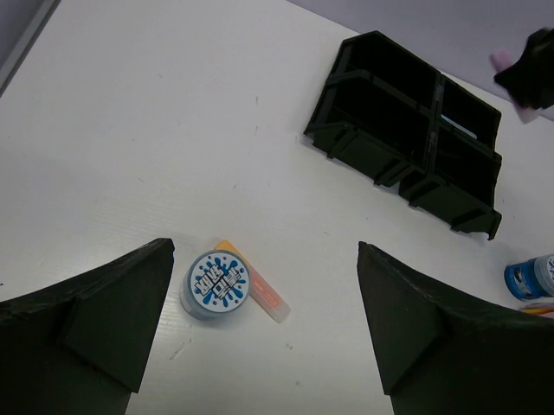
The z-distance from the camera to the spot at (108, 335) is 0.095 metres.
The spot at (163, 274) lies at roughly 0.138 metres from the camera.
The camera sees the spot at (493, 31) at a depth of 0.660 metres.
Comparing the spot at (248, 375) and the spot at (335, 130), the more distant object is the spot at (335, 130).
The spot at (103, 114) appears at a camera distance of 0.428 metres.
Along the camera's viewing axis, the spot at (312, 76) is 0.589 metres out.
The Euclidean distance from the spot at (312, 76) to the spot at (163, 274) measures 0.532 metres.
